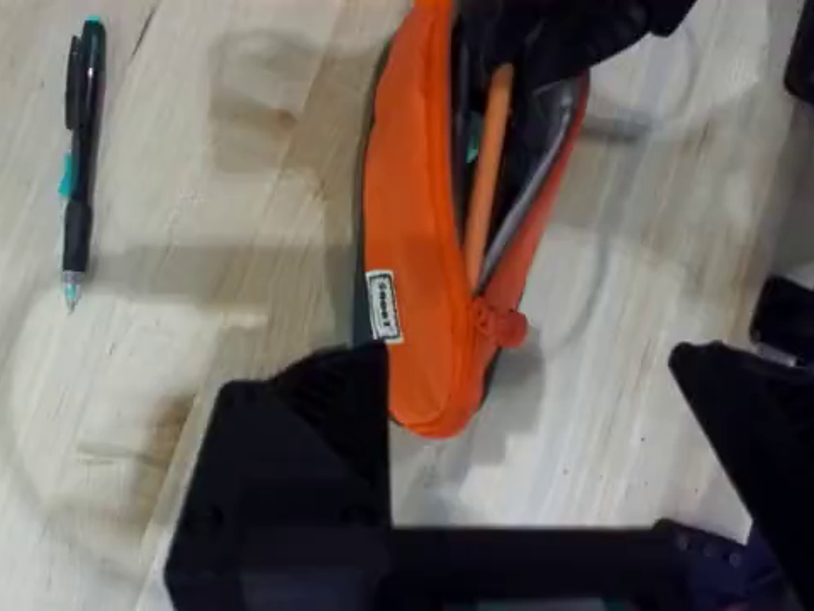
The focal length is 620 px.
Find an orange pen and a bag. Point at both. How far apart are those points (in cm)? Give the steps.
Orange pen: at (485, 153), depth ≈ 26.8 cm
Bag: at (423, 289), depth ≈ 28.0 cm
Gap in the image plane ≈ 6.4 cm
Depth gap = 28.0 - 26.8 = 1.2 cm
Total distance = sqrt(gap in the image plane^2 + depth gap^2) = sqrt(6.4^2 + 1.2^2) = 6.5 cm
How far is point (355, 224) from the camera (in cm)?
34.9
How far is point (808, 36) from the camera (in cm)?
41.6
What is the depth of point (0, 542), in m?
0.305
